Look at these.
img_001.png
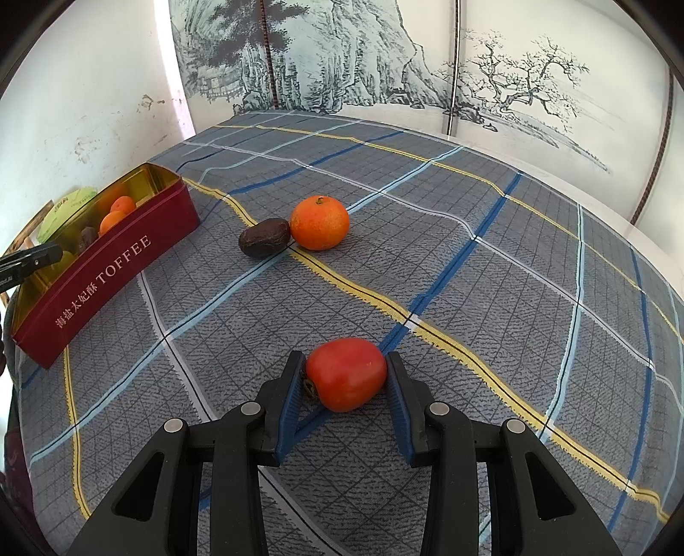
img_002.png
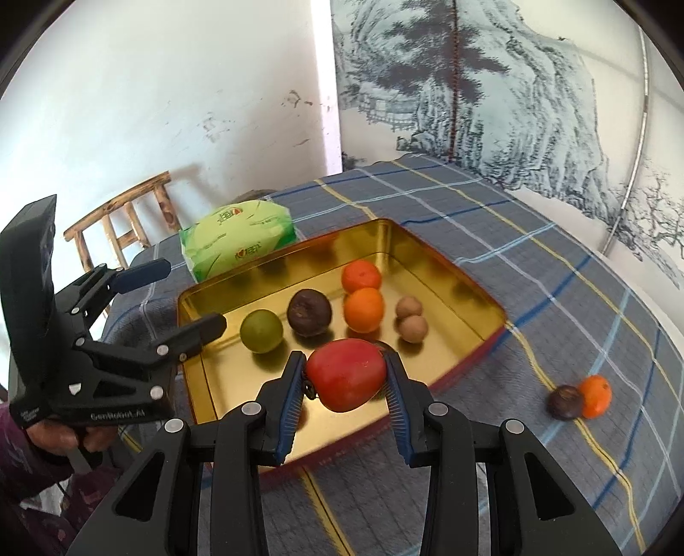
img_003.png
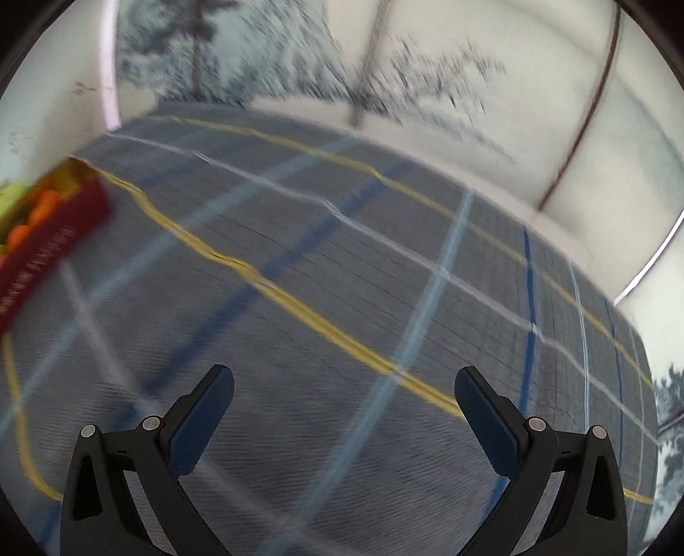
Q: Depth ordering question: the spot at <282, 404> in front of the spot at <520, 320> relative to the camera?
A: Yes.
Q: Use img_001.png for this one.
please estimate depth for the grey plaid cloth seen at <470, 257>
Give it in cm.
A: Judging by eye, the grey plaid cloth seen at <470, 257> is 17.7 cm from the camera.
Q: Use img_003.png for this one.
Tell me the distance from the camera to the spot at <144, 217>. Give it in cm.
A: The distance from the camera to the spot at <144, 217> is 19.4 cm.
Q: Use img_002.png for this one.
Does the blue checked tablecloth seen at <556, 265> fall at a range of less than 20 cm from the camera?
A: No.
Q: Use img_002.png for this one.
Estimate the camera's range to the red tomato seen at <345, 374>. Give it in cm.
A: Measured from the camera, the red tomato seen at <345, 374> is 10.1 cm away.
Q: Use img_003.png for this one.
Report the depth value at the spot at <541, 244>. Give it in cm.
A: The camera is separated from the spot at <541, 244> by 31.6 cm.
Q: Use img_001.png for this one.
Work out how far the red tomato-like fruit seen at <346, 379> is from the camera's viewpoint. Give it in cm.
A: The red tomato-like fruit seen at <346, 379> appears at a camera distance of 10.0 cm.
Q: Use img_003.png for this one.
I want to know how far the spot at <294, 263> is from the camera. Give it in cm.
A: The image puts the spot at <294, 263> at a depth of 19.2 cm.
